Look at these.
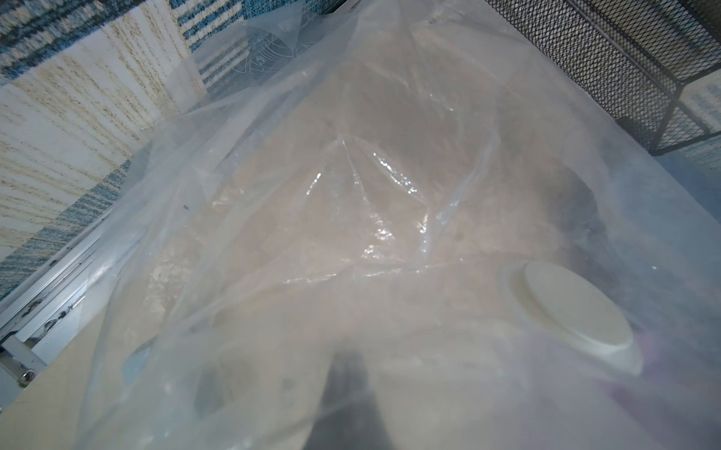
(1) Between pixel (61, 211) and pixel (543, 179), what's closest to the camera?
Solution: Pixel (61, 211), it seems.
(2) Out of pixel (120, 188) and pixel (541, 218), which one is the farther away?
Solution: Pixel (541, 218), it's more distant.
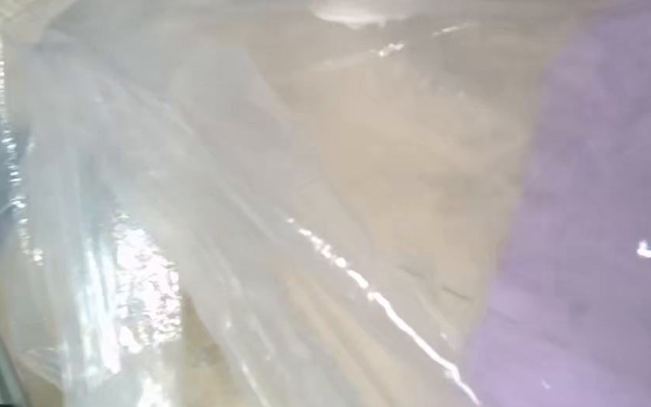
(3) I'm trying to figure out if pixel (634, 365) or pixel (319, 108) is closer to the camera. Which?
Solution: It looks like pixel (634, 365) is nearer.
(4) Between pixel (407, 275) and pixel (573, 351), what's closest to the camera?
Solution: That's pixel (573, 351).
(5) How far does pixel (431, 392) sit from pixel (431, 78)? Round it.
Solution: About 7 inches apart.
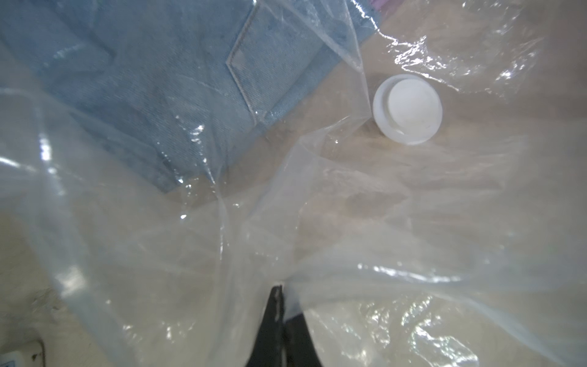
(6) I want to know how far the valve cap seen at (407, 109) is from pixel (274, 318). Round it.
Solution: Estimated: 7 inches.
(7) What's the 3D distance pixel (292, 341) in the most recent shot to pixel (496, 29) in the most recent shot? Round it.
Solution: About 12 inches.
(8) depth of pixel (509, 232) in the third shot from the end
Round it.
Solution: Depth: 12 inches.
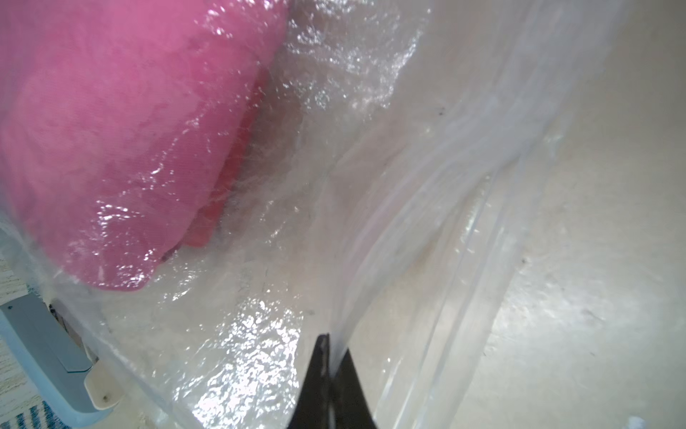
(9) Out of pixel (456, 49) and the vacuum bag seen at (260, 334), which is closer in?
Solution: Pixel (456, 49), by the look of it.
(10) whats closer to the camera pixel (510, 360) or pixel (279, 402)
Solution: Pretty sure it's pixel (510, 360).
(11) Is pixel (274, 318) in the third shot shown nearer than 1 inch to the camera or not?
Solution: No.
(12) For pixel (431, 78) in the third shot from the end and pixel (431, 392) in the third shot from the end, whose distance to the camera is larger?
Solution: My answer is pixel (431, 78) in the third shot from the end.
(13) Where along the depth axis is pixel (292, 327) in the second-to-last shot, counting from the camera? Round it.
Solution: Roughly 3 inches from the viewpoint.
